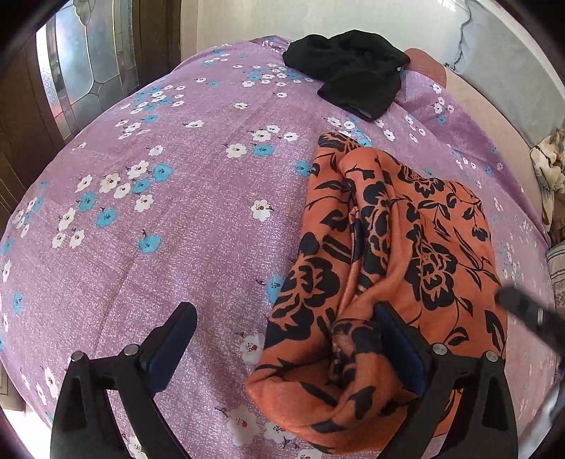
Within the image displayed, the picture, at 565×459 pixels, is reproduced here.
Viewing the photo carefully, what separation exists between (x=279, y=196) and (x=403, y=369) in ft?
0.510

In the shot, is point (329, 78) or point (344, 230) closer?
point (344, 230)

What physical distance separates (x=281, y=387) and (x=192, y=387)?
0.064 meters

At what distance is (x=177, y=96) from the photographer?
26.4cm

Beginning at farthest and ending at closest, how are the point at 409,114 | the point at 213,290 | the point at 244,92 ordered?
1. the point at 409,114
2. the point at 244,92
3. the point at 213,290

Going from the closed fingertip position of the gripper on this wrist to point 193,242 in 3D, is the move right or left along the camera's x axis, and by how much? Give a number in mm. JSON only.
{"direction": "left", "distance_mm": 63}

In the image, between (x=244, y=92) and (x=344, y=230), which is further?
(x=244, y=92)

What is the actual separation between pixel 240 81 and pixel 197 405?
0.440 metres

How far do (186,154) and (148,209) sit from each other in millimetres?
74

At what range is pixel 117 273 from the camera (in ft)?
0.413

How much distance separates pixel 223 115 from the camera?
0.794 feet

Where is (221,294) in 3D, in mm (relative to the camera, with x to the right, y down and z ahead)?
(-38, 35, 136)

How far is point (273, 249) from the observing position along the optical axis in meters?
0.157

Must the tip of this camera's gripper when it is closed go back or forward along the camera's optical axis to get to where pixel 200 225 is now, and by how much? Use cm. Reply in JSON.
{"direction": "forward", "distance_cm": 2.8}

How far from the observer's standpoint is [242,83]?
30.4cm

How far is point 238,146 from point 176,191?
0.084m

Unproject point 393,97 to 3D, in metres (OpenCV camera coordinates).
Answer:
(0.238, -0.305, 0.337)

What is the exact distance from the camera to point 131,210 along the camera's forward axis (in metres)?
0.154

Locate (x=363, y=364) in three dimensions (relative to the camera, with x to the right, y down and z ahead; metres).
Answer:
(0.036, 0.053, 0.078)

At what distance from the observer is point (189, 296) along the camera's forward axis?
0.426 ft

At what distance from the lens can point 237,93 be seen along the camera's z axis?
283 millimetres

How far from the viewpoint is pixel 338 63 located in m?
0.291

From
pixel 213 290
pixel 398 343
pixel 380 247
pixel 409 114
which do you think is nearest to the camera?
pixel 398 343

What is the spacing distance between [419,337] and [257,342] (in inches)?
3.67

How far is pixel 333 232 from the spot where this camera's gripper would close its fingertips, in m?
0.053

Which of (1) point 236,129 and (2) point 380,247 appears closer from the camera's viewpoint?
(2) point 380,247

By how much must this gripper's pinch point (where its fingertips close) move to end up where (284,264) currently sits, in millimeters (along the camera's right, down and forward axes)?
(3, -19, 21)
